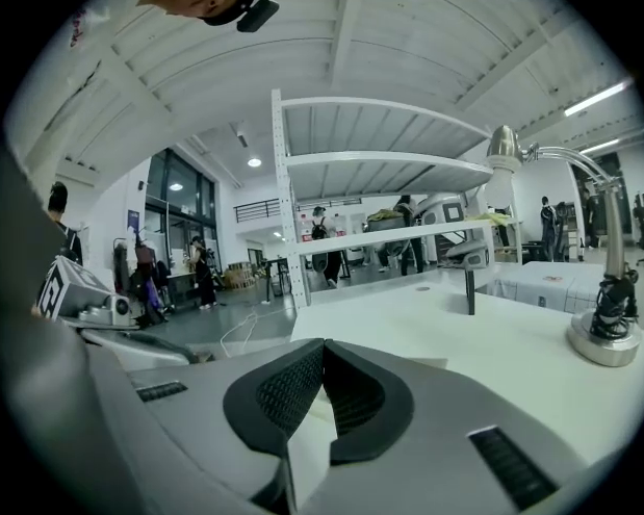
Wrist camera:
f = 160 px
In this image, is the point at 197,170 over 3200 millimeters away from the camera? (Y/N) Y
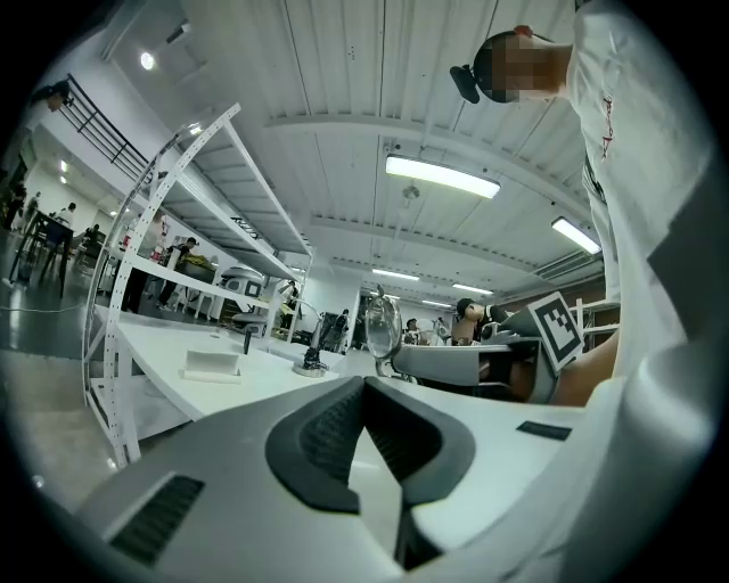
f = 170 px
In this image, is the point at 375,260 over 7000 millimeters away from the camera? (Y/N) N
